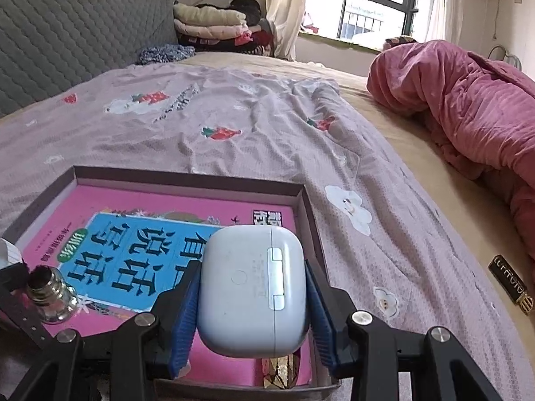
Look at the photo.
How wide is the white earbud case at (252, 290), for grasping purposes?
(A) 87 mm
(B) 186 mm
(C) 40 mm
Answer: C
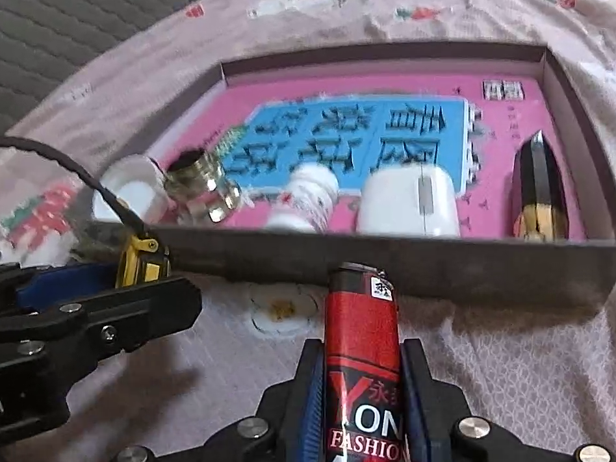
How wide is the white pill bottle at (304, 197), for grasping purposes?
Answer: 25 mm
